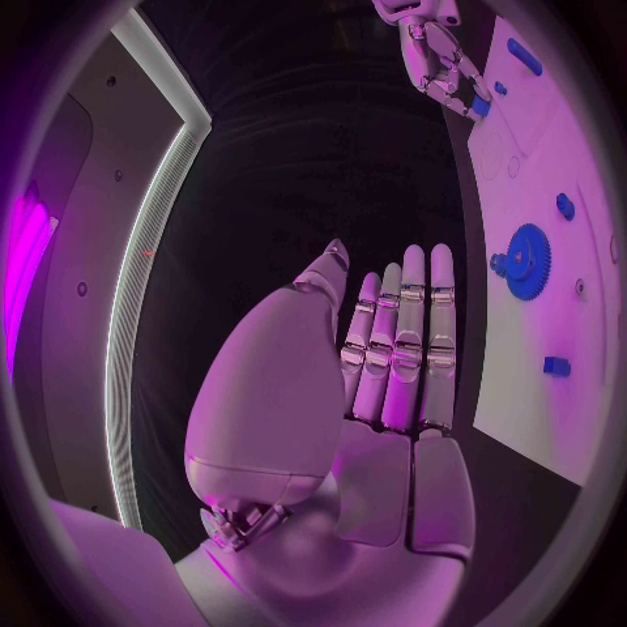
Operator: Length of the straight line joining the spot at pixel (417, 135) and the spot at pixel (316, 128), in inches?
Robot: Somewhere around 19.2 inches.
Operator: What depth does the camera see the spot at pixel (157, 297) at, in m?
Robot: Somewhere near 0.846 meters.
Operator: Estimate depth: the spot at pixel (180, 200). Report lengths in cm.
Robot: Around 92.5 centimeters.
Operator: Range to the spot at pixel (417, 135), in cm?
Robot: It's about 57.9 centimeters away.
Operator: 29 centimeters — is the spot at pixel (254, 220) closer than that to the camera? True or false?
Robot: False.
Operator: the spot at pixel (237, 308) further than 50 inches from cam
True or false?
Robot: False.
